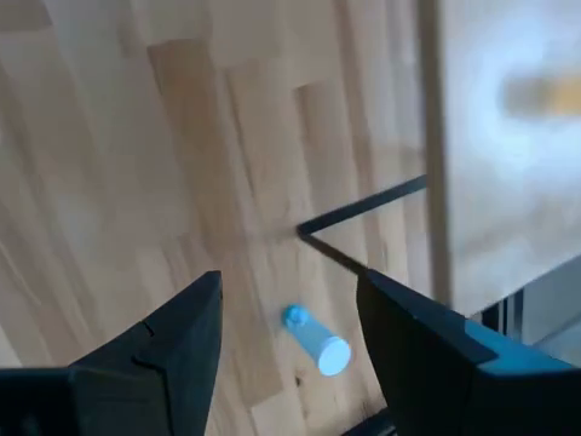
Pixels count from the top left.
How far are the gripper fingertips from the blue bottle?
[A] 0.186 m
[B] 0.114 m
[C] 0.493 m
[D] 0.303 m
A
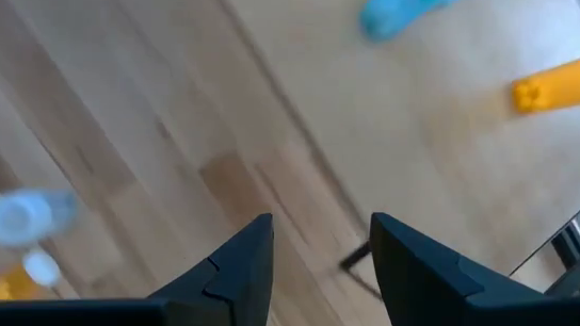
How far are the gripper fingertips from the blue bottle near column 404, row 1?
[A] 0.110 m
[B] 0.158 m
A
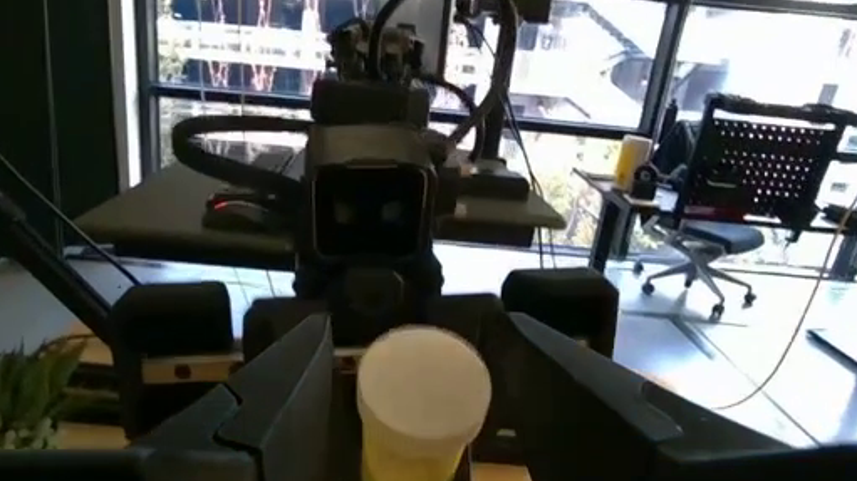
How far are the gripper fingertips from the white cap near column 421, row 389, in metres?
0.012 m
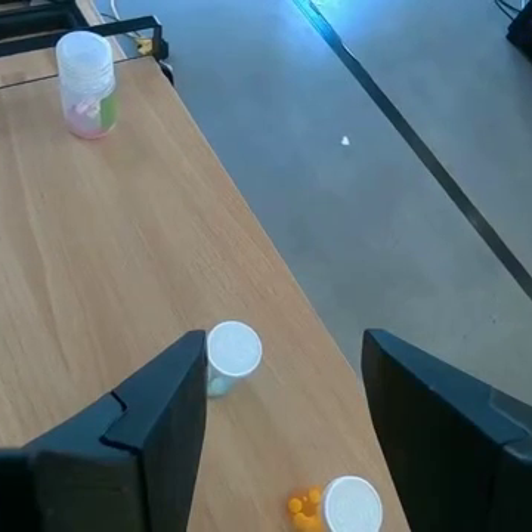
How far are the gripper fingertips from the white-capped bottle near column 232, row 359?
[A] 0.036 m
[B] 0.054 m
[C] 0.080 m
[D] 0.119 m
D
